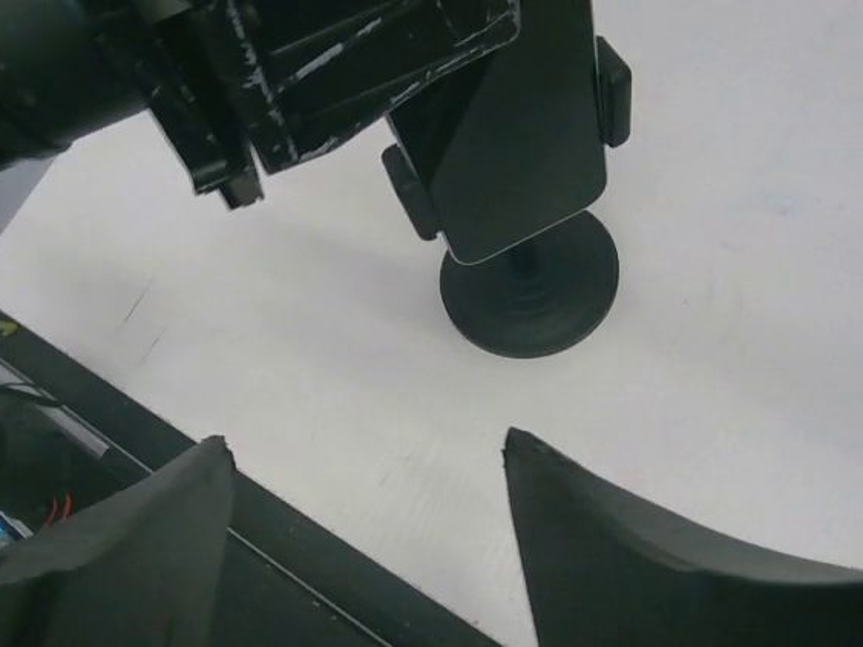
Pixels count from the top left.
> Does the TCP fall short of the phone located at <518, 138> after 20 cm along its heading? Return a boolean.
False
